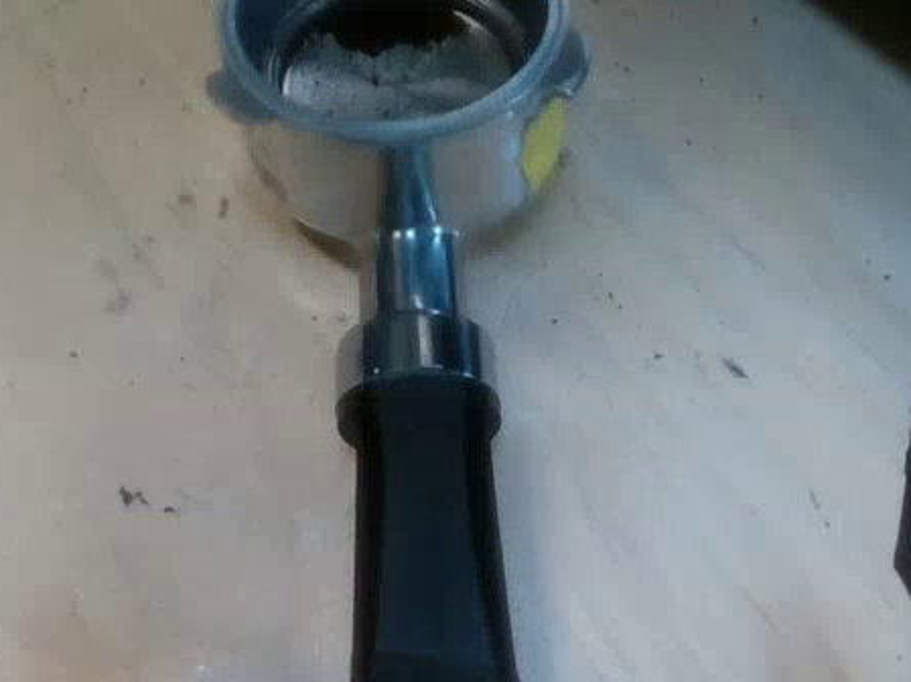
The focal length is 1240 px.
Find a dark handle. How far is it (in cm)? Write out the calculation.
Position in the image: (433, 622)
Endpoints: (358, 532), (496, 525)
Size in the image = √((496 − 358)² + (532 − 525)²) = 138 px
Actual size ≈ 2.0 cm
Depth = focal length × actual size / size in the image = 1240 × 2.0 / 138 = 18.0 cm
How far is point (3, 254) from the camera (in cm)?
22.3
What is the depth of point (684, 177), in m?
0.240
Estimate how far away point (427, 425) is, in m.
0.182
